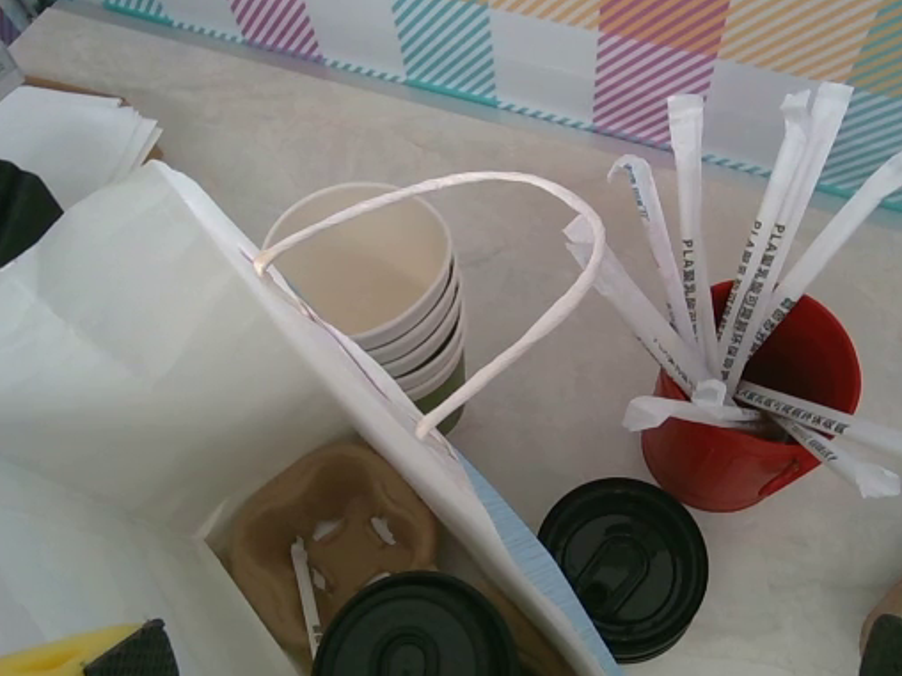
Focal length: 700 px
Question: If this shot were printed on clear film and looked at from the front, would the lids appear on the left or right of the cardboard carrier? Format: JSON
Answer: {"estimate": "right"}

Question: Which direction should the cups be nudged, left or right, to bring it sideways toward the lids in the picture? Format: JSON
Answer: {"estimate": "right"}

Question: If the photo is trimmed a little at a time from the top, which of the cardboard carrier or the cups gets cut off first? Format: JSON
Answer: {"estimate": "the cups"}

